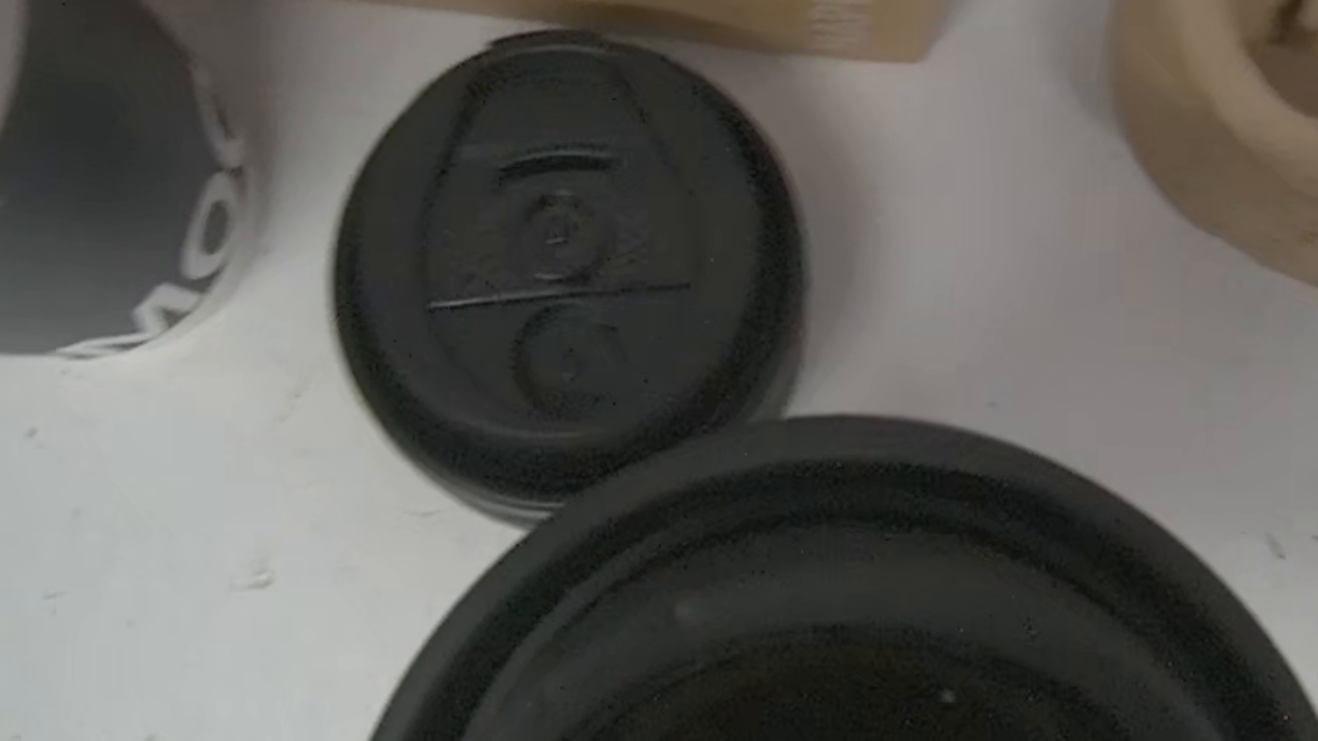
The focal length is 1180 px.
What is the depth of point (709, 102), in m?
0.22
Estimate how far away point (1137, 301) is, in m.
0.25
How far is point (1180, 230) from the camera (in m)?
0.26
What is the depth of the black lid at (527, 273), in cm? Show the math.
Real size ≈ 8.5 cm
Edges: (345, 355), (777, 163)
Apparent size = sqrt((777 - 345)^2 + (355 - 163)^2) = 473 px
Distance from the camera = focal length * real size / apparent size = 1180 * 8.5 / 473 = 21.2 cm
